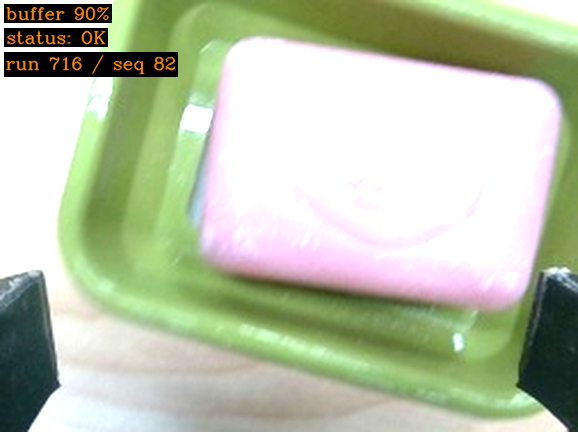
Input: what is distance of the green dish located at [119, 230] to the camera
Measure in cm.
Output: 13.0 centimeters
